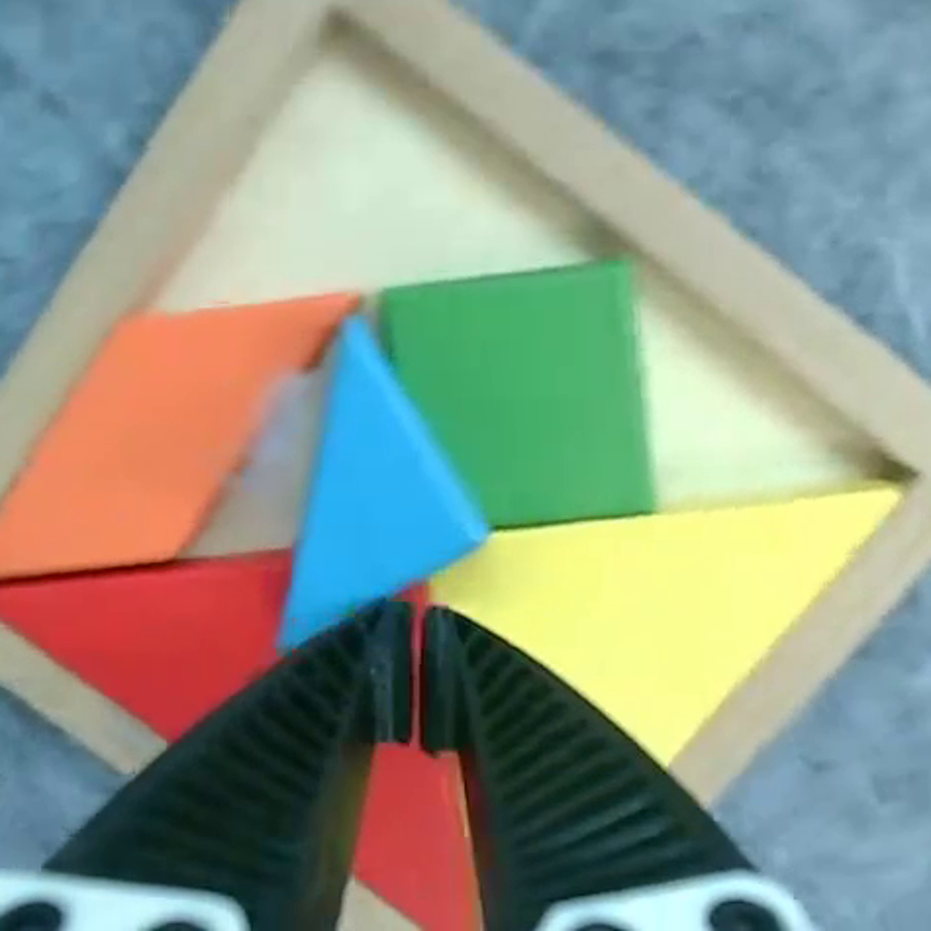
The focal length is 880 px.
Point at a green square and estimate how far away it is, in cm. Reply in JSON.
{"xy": [516, 363], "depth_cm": 12.3}
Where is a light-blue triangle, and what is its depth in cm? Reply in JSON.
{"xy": [391, 514], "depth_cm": 12.0}
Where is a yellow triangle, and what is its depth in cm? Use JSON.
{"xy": [651, 612], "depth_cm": 12.8}
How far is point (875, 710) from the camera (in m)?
0.138
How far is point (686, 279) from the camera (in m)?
0.121
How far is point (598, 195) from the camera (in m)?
0.120
